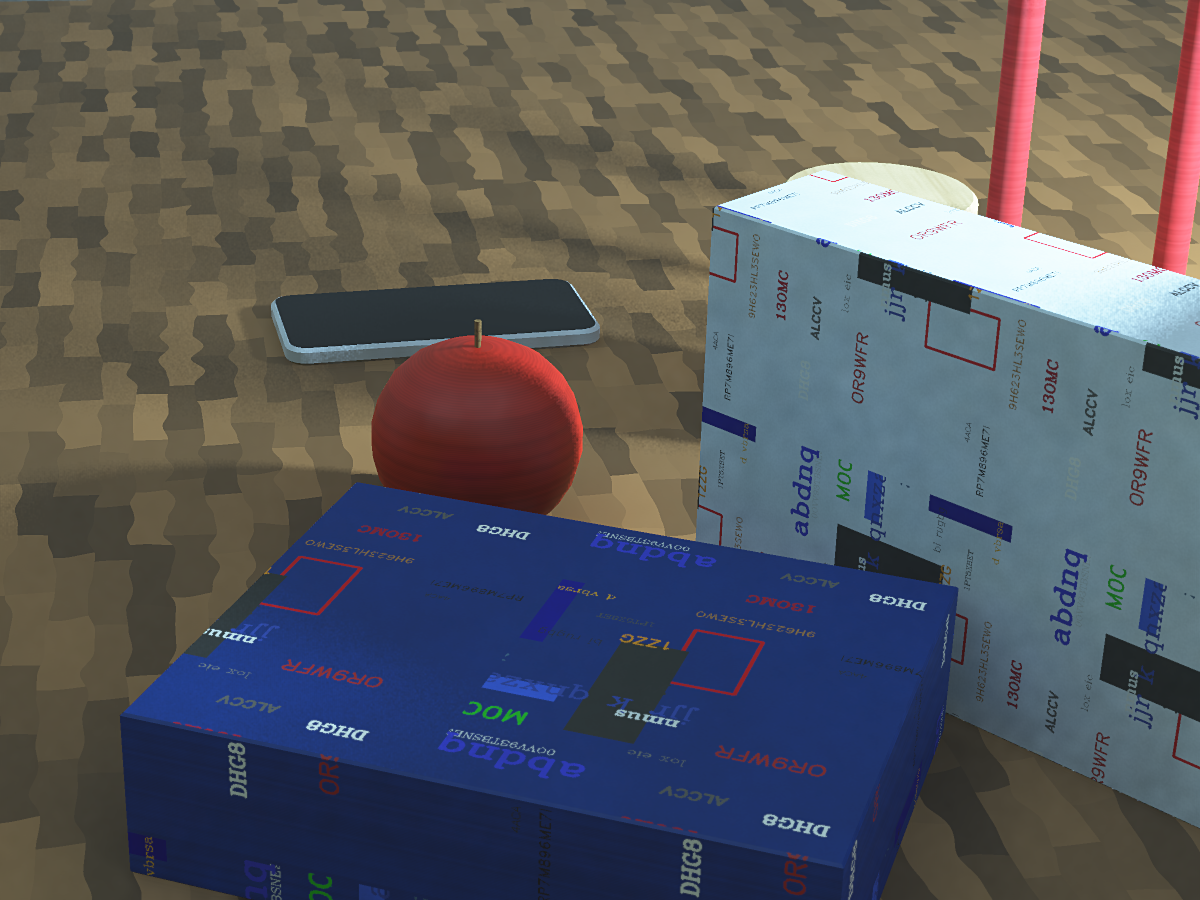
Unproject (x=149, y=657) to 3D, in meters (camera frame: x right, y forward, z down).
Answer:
(-0.152, 0.775, 0.070)

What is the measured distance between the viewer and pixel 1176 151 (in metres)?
1.062

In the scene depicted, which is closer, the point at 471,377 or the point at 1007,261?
the point at 1007,261

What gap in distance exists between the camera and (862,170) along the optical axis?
956mm

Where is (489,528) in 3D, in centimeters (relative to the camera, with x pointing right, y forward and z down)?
(-3.6, 75.1, 2.6)

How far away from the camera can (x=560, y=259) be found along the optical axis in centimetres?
114.1

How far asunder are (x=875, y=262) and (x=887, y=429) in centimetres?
5.5

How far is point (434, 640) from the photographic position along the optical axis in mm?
683

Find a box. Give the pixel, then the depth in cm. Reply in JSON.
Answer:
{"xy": [539, 717], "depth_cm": 64.5}

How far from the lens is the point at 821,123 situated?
4.485 feet

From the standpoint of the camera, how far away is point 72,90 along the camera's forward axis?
1385 millimetres

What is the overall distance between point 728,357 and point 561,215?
43.9 centimetres

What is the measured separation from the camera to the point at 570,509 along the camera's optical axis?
887mm

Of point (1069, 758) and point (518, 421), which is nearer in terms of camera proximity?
point (1069, 758)

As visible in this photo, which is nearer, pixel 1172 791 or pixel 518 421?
pixel 1172 791

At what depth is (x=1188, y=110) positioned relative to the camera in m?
1.052

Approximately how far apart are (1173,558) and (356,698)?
0.794 feet

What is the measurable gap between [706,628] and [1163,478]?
142 millimetres
